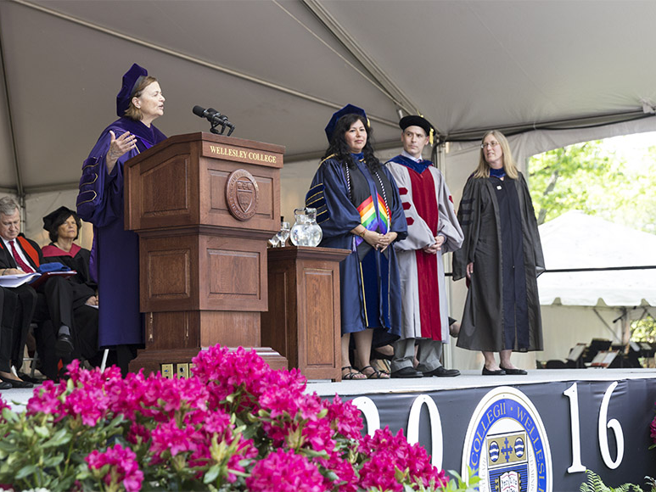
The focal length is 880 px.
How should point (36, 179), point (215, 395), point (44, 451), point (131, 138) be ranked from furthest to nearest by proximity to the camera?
point (36, 179) → point (131, 138) → point (215, 395) → point (44, 451)

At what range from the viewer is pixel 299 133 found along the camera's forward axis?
848cm

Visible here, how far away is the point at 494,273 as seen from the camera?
17.8ft

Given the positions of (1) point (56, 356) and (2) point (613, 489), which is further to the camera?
(1) point (56, 356)

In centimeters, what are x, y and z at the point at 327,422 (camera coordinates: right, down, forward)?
(0, 42, 212)

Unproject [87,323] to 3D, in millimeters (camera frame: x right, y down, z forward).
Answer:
(-1493, 483, 5512)

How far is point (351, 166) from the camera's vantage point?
496 cm

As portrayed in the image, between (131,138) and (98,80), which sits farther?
(98,80)

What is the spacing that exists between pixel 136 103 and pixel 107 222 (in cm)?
57

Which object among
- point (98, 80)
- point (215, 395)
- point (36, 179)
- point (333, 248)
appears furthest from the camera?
point (36, 179)

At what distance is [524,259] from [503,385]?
6.43 feet

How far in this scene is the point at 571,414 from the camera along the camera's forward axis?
4125 millimetres

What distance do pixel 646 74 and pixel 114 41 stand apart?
4.29m

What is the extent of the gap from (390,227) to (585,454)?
1606 millimetres

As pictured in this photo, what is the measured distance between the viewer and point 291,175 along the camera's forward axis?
8.91 m

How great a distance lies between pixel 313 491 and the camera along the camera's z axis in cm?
186

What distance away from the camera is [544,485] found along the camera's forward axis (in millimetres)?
3816

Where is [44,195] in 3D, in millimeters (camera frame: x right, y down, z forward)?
(-3054, -544, 9556)

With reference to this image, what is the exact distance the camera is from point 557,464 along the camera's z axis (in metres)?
3.99

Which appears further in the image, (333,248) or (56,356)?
(56,356)

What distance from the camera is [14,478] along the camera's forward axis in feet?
5.74

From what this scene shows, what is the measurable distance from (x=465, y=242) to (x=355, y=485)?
3502 millimetres

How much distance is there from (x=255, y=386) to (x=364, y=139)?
10.0 feet
